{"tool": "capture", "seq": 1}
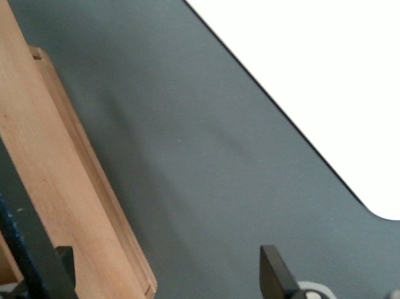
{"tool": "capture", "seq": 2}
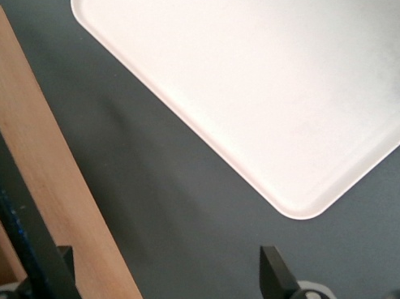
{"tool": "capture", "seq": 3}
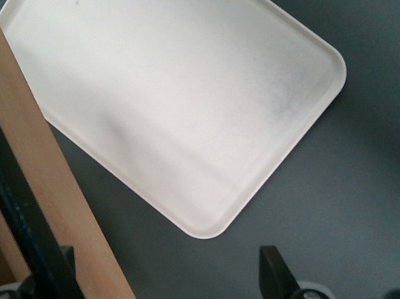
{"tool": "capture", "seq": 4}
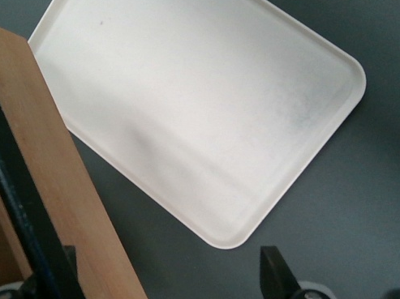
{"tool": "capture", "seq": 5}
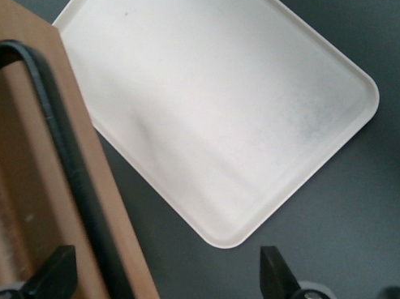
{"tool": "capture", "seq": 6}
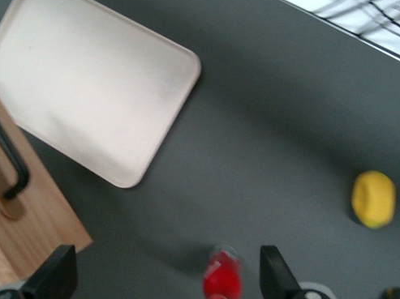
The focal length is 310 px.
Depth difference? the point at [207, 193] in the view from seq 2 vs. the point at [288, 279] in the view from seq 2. about 10.5 inches
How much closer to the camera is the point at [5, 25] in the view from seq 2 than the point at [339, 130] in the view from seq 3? 6.6 inches
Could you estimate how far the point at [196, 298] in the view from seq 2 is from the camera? about 15.9 inches
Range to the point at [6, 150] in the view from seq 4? about 4.4 inches
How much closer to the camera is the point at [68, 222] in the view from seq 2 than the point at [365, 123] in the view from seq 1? 6.1 inches
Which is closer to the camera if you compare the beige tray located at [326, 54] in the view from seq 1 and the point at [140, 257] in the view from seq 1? the beige tray located at [326, 54] in the view from seq 1
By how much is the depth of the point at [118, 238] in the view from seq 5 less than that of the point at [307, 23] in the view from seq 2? 4.5 inches
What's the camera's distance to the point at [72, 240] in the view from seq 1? about 6.6 inches
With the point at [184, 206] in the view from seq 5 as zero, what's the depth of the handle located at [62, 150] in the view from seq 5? about -9.8 inches
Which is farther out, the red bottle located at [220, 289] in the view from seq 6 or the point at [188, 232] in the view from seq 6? the point at [188, 232] in the view from seq 6
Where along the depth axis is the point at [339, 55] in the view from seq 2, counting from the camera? about 13.0 inches
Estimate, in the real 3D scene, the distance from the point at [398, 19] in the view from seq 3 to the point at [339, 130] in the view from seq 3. about 5.2 inches
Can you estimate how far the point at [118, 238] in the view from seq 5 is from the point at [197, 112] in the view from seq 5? about 8.4 inches
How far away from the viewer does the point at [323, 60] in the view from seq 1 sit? about 12.7 inches
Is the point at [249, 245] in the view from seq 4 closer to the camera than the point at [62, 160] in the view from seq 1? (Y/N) N
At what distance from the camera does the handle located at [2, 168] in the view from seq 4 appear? about 4.3 inches
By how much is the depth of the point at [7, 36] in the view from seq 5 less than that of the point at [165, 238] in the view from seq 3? 8.1 inches
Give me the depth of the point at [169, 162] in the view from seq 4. about 15.4 inches
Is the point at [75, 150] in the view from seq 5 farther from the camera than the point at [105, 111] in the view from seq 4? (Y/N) N
